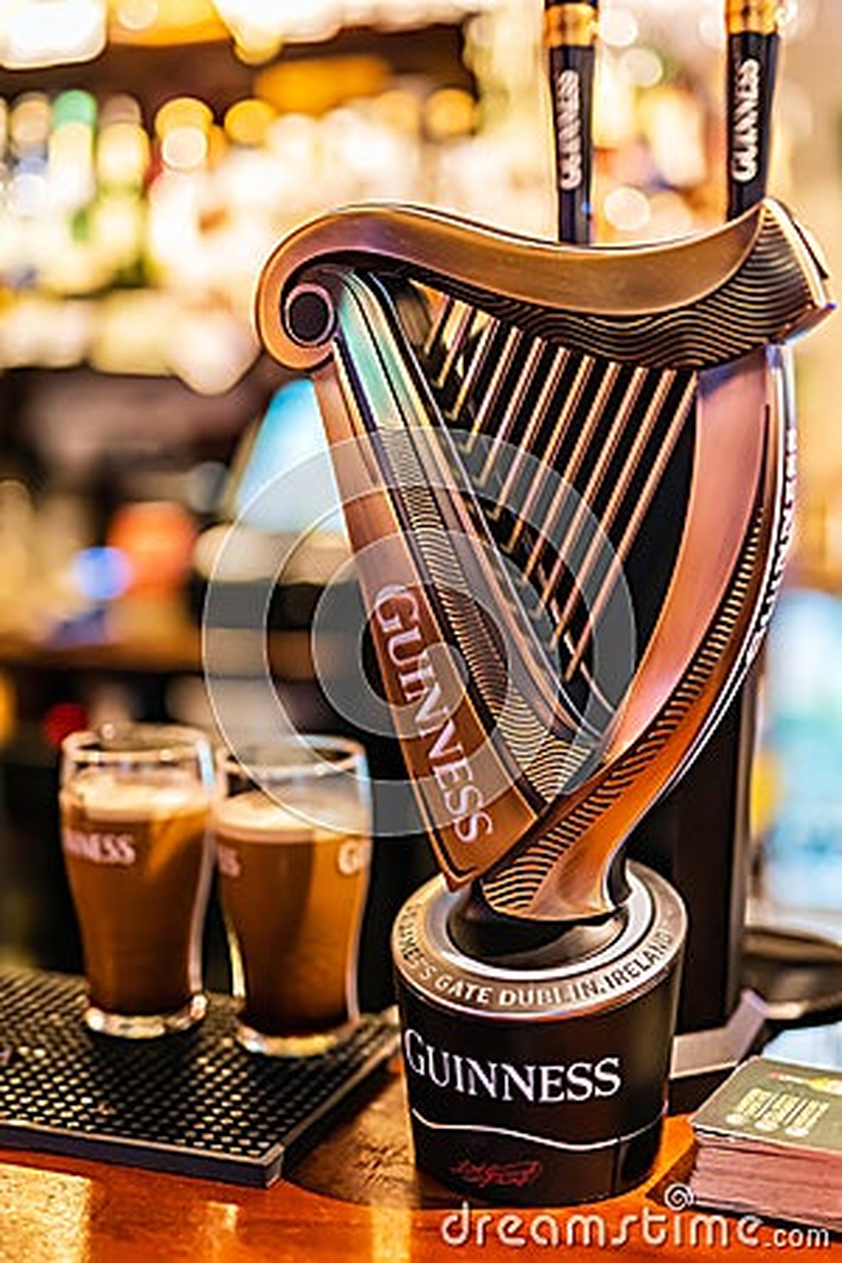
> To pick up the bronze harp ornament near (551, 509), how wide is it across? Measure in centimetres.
18.3 cm
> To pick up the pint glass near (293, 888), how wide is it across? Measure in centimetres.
6.9 cm
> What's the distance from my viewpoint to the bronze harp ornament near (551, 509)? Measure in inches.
48.0 in
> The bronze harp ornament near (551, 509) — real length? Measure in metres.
0.281 m
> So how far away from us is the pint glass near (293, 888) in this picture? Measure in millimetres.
1371 mm
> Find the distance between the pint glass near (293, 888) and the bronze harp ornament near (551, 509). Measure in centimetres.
25.5 cm
